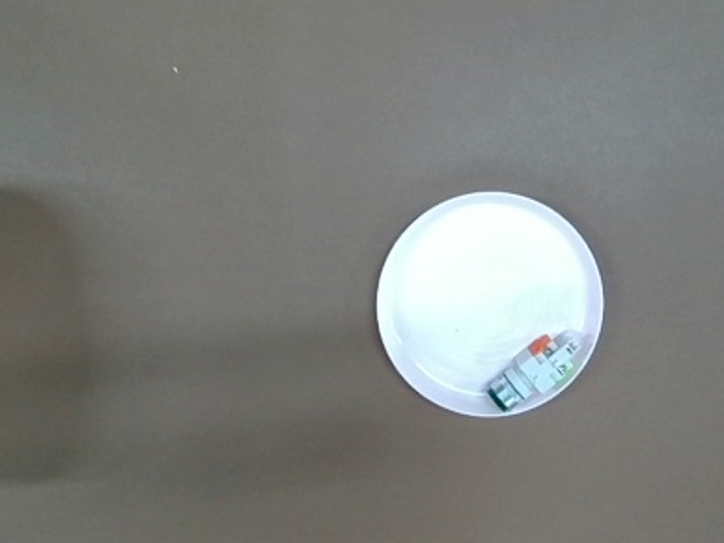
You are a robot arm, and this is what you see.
The glossy white plate located at 458,303 is how far from the camera (millimeters)? Roughly is fine.
596 mm.
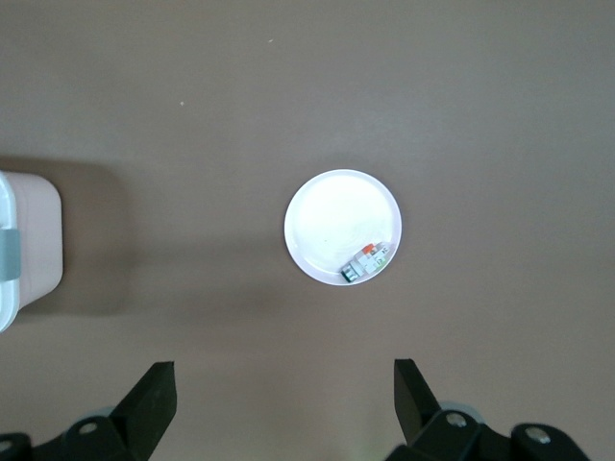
The pink plate located at 332,217 is how far from the camera (millimeters)? Roughly is fine.
598 mm.
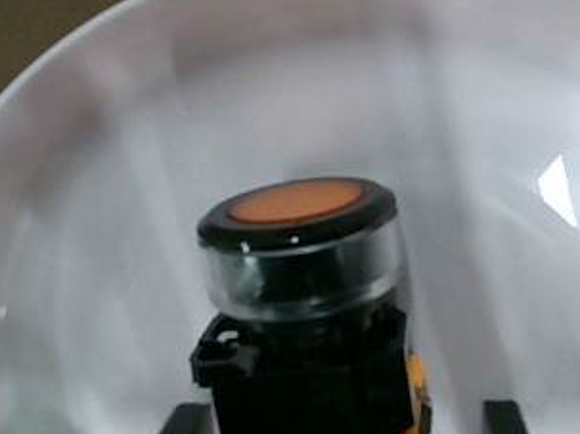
The switch located at 303,333 is how far from the camera (millimeters)? Roughly is fine.
124 mm.
